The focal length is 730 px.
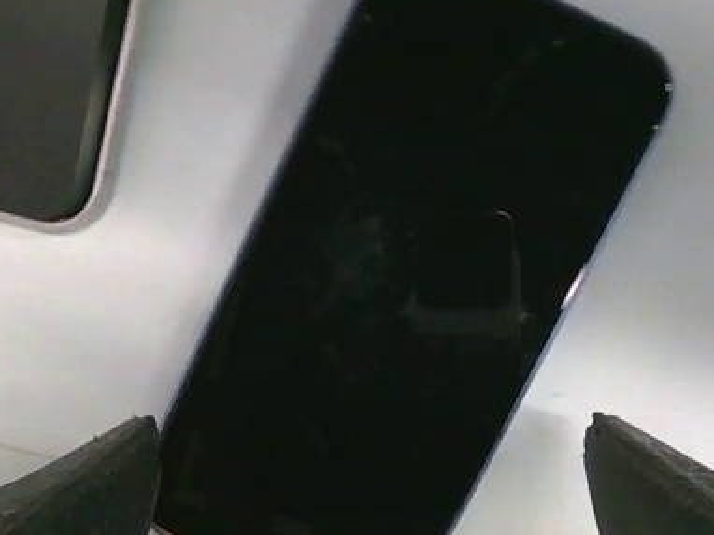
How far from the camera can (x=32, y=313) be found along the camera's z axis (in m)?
0.17

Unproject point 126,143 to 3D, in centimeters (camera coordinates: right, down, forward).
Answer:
(-5.3, -2.8, 17.0)

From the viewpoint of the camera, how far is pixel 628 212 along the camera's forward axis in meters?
0.16

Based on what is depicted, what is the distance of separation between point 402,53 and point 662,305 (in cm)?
8.0

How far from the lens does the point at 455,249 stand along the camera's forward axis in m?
0.16

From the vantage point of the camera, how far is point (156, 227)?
170 mm

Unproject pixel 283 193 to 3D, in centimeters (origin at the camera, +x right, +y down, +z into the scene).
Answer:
(-1.7, -1.6, 16.3)

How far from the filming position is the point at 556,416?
0.534 feet

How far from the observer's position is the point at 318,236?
0.534ft

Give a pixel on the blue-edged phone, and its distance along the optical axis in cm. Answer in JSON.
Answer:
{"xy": [412, 266], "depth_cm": 16.2}

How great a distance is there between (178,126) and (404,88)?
52mm

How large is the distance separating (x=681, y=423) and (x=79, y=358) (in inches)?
5.55

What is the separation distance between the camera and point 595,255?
0.526 feet

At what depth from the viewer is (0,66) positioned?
0.17 metres

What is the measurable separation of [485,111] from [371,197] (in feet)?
0.10
